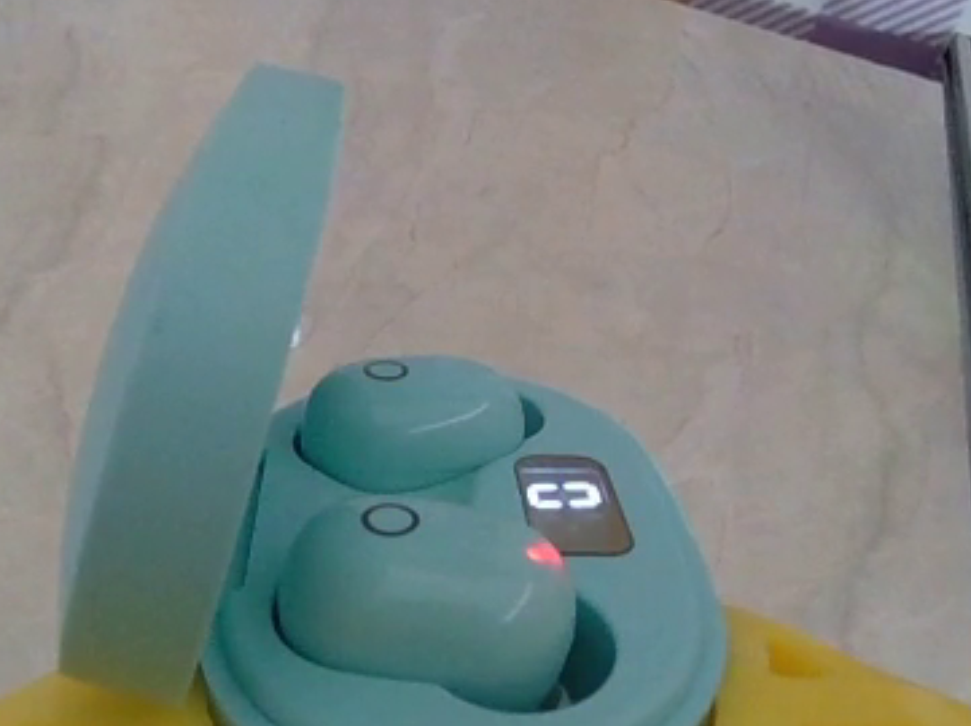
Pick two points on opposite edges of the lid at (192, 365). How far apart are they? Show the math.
True size ≈ 4.4 cm
Opposite edges: (107, 684), (272, 68)
Size in pixels = √((272 - 107)² + (684 - 68)²) = 638 px
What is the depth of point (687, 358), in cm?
43.4
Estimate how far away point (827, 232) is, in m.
0.518
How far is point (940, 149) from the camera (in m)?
0.597
